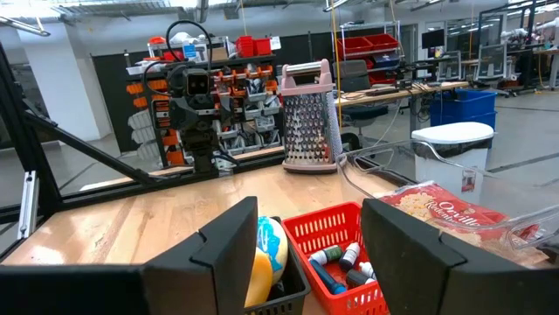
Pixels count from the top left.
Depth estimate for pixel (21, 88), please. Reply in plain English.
Somewhere near 60.4 centimeters.
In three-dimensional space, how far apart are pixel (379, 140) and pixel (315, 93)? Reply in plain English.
Approximately 298.1 centimeters.
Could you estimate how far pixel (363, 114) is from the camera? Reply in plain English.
322.1 centimeters from the camera.
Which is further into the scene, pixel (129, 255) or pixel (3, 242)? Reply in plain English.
The farther one is pixel (3, 242).
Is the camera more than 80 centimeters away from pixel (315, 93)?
No
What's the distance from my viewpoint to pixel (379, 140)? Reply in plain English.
Close to 339.7 centimeters.
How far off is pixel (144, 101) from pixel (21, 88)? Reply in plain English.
~216.8 centimeters
